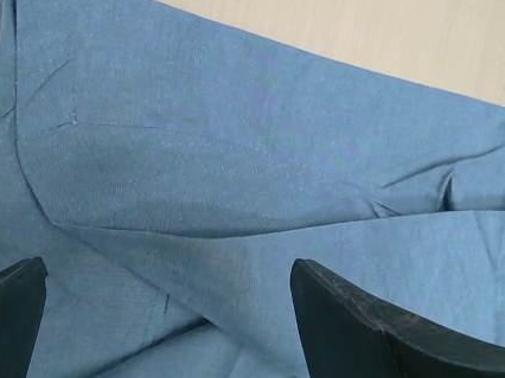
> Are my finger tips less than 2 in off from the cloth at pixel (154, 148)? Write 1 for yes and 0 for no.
0
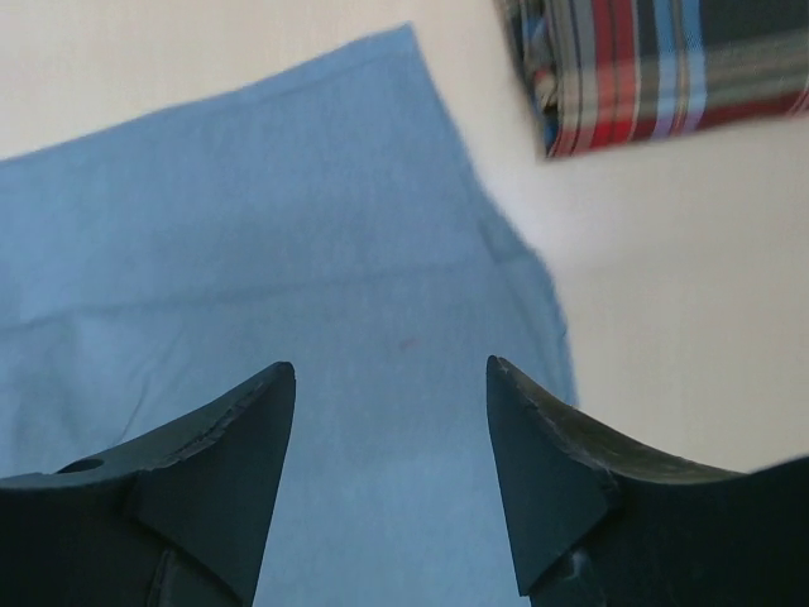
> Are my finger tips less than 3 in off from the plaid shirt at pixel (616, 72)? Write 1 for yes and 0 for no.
0
